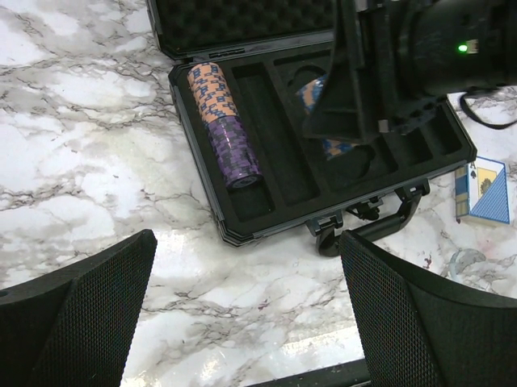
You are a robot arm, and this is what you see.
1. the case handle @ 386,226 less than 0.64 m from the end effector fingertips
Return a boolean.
True
